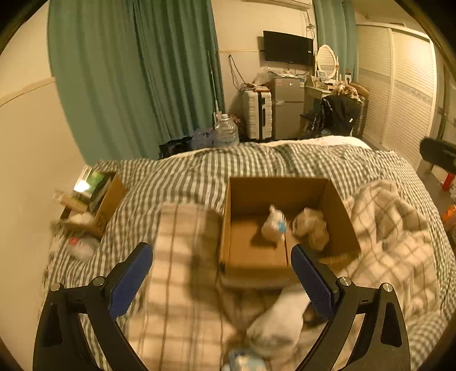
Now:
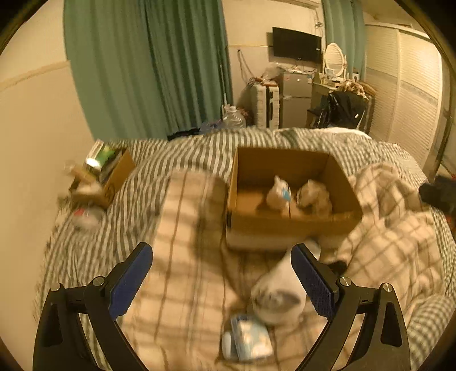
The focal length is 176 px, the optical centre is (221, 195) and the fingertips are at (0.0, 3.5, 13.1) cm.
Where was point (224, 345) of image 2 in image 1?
out of view
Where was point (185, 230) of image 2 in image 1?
[180, 270]
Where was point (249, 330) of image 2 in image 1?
[246, 363]
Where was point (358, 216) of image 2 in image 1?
[355, 255]
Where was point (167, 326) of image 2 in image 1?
[169, 362]
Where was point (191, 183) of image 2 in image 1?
[182, 219]
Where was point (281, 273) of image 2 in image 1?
[276, 315]
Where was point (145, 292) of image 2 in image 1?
[146, 333]
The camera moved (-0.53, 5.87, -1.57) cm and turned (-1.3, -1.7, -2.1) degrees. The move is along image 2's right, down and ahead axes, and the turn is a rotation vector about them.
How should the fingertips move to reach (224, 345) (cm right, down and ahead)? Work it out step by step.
Match in image 1: out of view, so can't triangulate
Depth ≈ 17.9 cm
Right of the camera ≈ 0.4 cm
Down from the camera ≈ 20.9 cm
Offset = (right, down, depth) − fingertips = (0.4, 20.9, 17.9) − (0.0, 3.5, 13.1) = (0.4, 17.4, 4.8) cm
Between the fingers? no
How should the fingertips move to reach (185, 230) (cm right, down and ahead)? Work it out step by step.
Match in image 1: (180, 270)
Lens distortion: too large to triangulate
Depth ≈ 30.1 cm
Right of the camera ≈ -6.2 cm
Down from the camera ≈ 6.2 cm
Offset = (right, down, depth) − fingertips = (-6.2, 6.2, 30.1) − (0.0, 3.5, 13.1) = (-6.2, 2.7, 17.0) cm
Between the fingers? no
